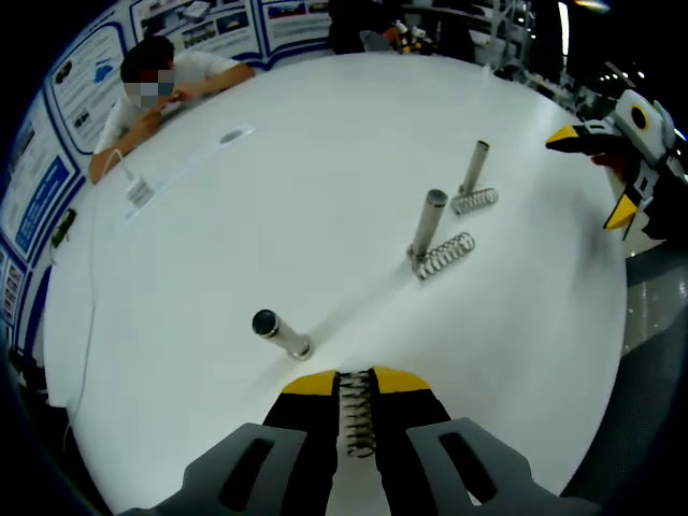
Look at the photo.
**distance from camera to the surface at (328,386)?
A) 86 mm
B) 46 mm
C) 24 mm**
A

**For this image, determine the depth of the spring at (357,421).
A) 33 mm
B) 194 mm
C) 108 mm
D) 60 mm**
C

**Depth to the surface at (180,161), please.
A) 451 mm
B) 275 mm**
B

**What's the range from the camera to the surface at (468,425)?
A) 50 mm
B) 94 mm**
A

